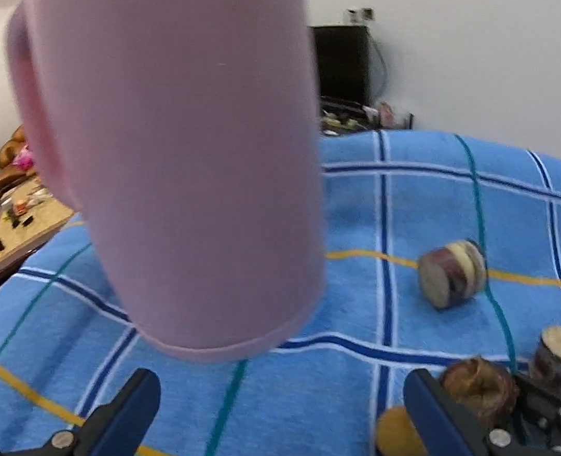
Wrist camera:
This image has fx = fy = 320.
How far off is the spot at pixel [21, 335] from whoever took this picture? 14.5 centimetres.
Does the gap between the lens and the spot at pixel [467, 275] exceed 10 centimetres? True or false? True.
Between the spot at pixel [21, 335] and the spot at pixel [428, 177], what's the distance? 31.2 centimetres.
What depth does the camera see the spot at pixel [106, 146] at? 10.0 centimetres.
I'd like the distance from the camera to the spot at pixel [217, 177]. 11.3 centimetres.
